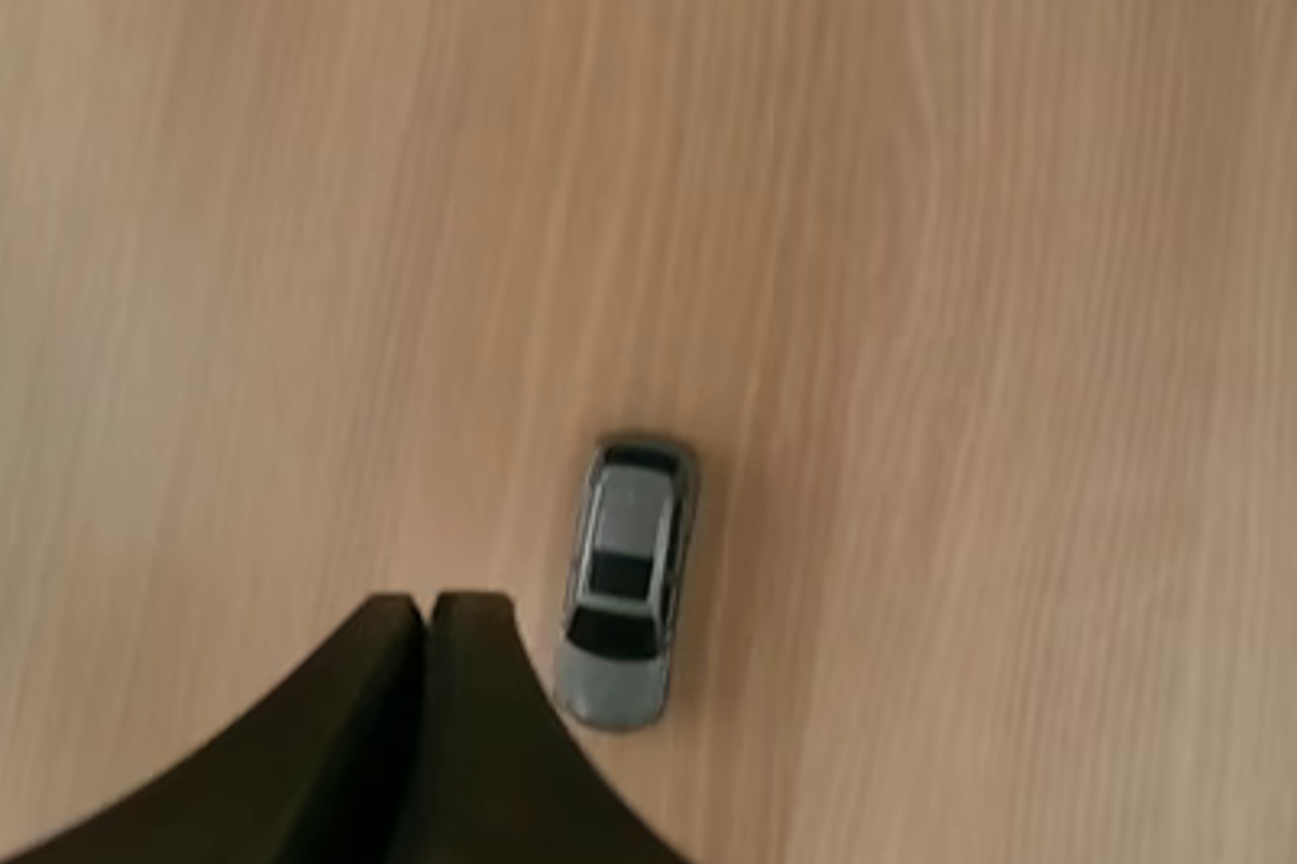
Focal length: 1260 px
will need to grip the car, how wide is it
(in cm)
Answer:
around 2.5 cm
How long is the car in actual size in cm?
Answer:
around 6.6 cm
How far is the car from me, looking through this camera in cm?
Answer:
around 28.2 cm
